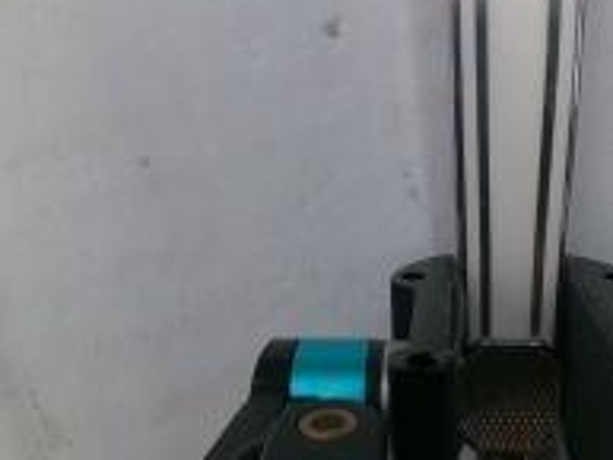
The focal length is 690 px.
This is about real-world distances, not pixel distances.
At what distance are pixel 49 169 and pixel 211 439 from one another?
4.9 centimetres

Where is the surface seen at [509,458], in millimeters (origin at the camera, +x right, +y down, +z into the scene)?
(27, 30, 86)

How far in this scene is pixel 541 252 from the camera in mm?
81

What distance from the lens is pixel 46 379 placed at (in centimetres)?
12.0

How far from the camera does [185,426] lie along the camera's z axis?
0.381 ft

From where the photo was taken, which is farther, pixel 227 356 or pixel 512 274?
pixel 227 356

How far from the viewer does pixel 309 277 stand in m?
0.109

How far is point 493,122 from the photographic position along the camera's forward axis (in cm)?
7.9

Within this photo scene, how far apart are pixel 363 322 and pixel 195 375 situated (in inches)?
1.13

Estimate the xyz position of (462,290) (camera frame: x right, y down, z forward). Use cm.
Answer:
(2.0, 0.8, 8.7)

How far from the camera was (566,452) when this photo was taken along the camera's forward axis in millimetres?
83

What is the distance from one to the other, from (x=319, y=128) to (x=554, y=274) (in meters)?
0.043

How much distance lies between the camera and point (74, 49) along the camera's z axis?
0.112m

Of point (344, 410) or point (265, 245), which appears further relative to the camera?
point (265, 245)

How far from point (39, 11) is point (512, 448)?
0.093m

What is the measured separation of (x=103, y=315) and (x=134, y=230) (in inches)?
0.59

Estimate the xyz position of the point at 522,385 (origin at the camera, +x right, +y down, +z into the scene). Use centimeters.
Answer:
(2.7, 2.0, 8.2)

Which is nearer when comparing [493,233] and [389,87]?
[493,233]

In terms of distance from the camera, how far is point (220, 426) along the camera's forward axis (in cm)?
11.5

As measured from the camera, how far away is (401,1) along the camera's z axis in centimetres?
10.2

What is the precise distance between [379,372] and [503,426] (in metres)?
0.021
